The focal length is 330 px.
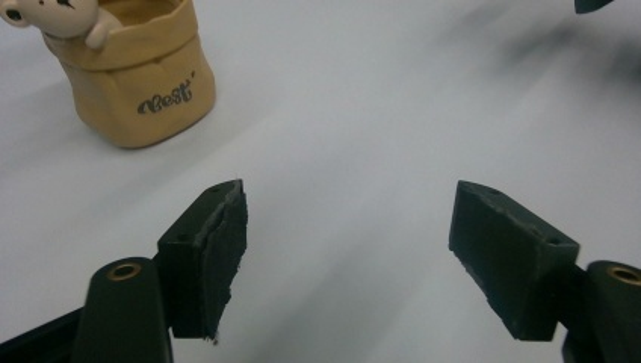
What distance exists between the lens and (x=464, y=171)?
0.229 meters

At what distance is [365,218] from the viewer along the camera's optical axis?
0.202 metres

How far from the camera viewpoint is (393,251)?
19.2cm

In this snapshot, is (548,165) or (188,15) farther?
(548,165)

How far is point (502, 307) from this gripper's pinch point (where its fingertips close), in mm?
54

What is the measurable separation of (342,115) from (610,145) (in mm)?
212

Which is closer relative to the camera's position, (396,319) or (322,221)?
(396,319)

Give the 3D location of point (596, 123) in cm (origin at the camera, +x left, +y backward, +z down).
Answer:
(-22.7, -26.8, -4.8)

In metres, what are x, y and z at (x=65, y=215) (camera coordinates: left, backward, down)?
(0.146, -0.187, 0.019)

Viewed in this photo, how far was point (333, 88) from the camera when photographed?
265 millimetres

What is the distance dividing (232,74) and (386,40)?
5.82 inches

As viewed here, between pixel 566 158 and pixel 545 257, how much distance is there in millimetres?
226

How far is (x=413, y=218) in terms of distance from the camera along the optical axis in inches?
8.07

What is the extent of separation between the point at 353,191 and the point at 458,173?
78 millimetres

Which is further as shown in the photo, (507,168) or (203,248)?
(507,168)

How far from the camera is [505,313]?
0.077 meters

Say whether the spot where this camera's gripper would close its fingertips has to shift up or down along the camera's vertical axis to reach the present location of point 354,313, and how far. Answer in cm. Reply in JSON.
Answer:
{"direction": "down", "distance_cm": 6.1}

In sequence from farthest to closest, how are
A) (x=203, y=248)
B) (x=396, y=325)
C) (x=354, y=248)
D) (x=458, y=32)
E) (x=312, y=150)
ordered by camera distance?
1. (x=458, y=32)
2. (x=312, y=150)
3. (x=354, y=248)
4. (x=396, y=325)
5. (x=203, y=248)

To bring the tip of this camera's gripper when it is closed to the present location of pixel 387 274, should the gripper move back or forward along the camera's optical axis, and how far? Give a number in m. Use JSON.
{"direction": "forward", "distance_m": 0.070}

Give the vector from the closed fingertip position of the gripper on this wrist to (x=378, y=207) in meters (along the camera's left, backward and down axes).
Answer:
(-0.027, -0.094, 0.009)

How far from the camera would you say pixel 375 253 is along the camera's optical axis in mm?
190

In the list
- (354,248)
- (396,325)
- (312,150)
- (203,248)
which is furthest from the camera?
(312,150)

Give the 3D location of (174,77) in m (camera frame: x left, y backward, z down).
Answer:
(0.085, -0.190, -0.060)

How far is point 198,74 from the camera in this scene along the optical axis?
0.205 metres

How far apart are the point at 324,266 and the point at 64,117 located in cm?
20.6

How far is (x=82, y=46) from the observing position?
15.3cm

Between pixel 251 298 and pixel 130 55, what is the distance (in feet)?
0.457
